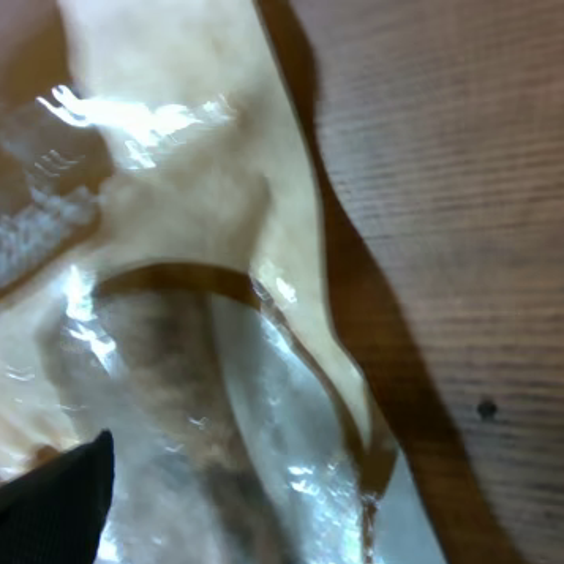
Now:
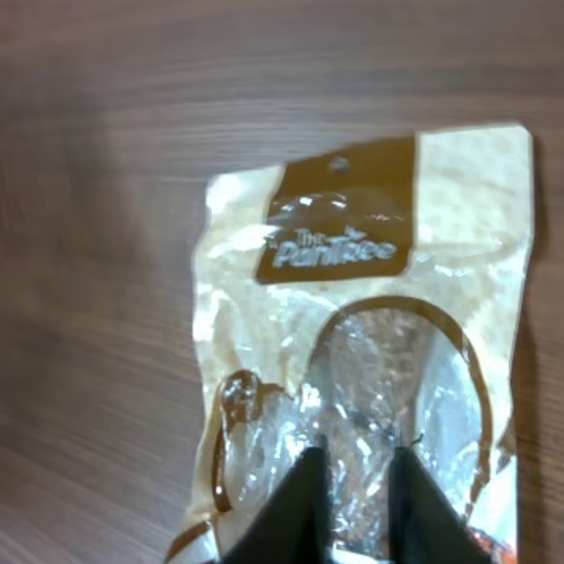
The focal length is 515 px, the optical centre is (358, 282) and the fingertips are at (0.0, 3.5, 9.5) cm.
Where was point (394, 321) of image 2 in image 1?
[123, 319]
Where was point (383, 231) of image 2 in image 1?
[70, 170]
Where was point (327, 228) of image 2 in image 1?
[11, 202]
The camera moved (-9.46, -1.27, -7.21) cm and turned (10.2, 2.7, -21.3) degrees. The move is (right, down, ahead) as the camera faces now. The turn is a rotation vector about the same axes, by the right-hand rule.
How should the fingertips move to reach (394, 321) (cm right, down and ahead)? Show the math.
In image 1: (123, 319)
Lens distortion: small
Without the rotation = (123, 319) rotated by (-10.2, -2.7, 21.3) degrees = (76, 316)
Shift in x = 76 - 394 = -318 px
Pixels from centre = 76 - 358 = -282 px
Depth = (focal length × move right - pixels from centre × move ahead) / shift = (515 × (-9.46) - (-282) × (-7.21)) / (-318) = (-4871.9 - 2033.22) / (-318) = -6905.12 / (-318) = 21.7 cm
Right of the camera = (x - centre x) × depth / focal length = (394 - 358) × 21.7 / 515 = 1.5 cm
Down from the camera = (y - centre y) × depth / focal length = (321 - 282) × 21.7 / 515 = 1.6 cm
From the fingertips = (right, down, depth) - fingertips = (1.5, 1.6, 21.7) - (0.0, 3.5, 9.5) = (1.5, -1.9, 12.2) cm
Is that point where the fingertips would close? no
